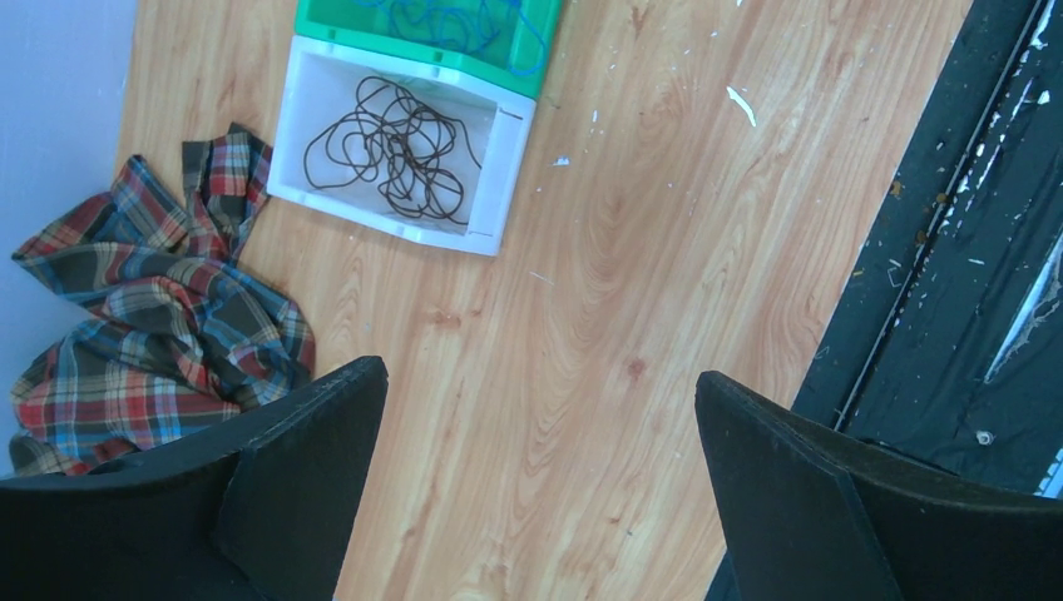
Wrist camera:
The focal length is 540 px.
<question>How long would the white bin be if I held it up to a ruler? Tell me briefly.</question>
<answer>Somewhere around 0.187 m.</answer>
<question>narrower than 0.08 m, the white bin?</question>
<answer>No.</answer>
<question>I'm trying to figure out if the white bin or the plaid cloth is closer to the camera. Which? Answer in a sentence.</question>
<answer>The white bin is nearer the lens.</answer>
